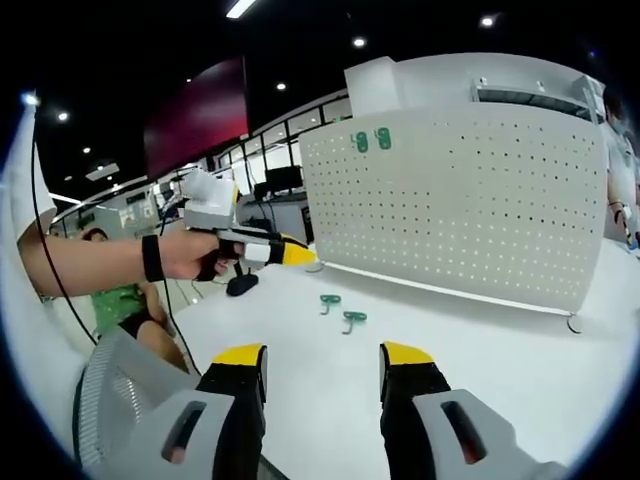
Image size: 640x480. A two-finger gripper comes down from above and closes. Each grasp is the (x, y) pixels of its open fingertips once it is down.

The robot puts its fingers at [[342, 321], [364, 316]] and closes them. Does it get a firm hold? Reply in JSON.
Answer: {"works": false, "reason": "slips"}

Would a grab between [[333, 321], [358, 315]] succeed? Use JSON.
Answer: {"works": false, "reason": "slips"}

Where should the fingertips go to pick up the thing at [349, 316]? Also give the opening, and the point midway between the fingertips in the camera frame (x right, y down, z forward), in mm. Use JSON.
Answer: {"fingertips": [[340, 319], [370, 319]], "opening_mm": 56, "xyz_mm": [57, 130, 365]}

